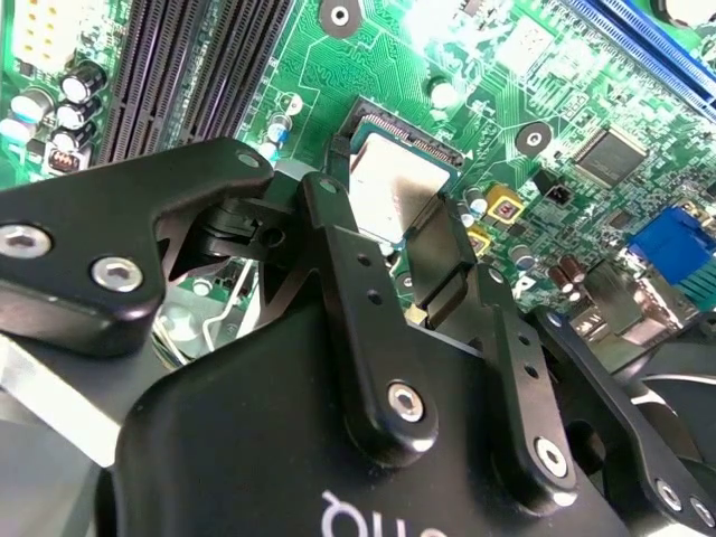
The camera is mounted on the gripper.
In this picture, how far from the camera is pixel (x=385, y=370)? Roughly is fine. 7 cm
In this picture, how far from the camera is the socket at (x=397, y=126)? Roughly is fine. 14 cm
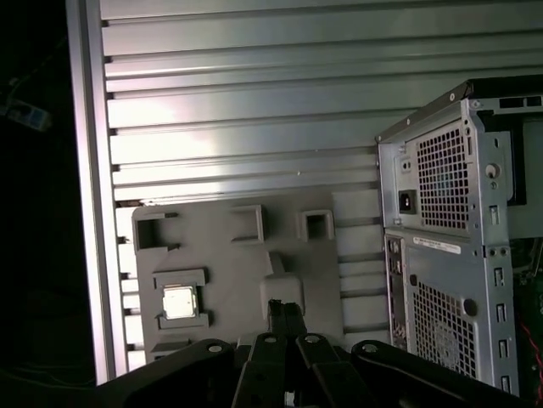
In this picture, how far from the camera is the cpu at (x=179, y=301)? Roughly is fine. 35 cm
In this picture, how far from the camera is pixel (x=93, y=300)? Roughly is fine. 37 cm
